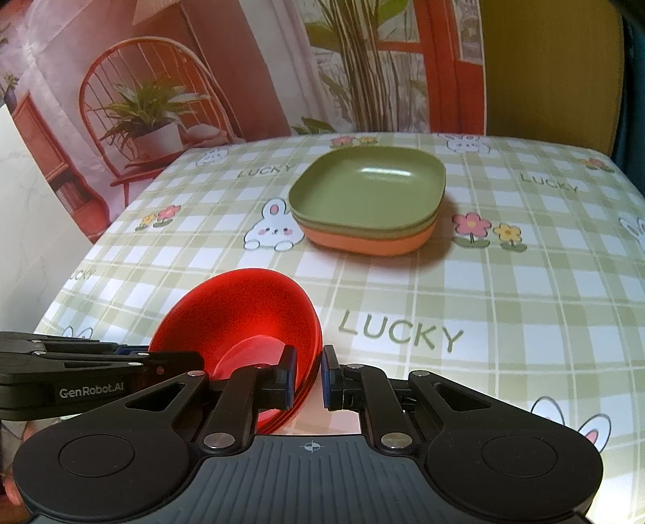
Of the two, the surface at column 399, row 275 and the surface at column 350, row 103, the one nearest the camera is the surface at column 399, row 275.
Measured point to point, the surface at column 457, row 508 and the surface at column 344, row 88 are 0.606 m apart.
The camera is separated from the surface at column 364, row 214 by 0.306 m.
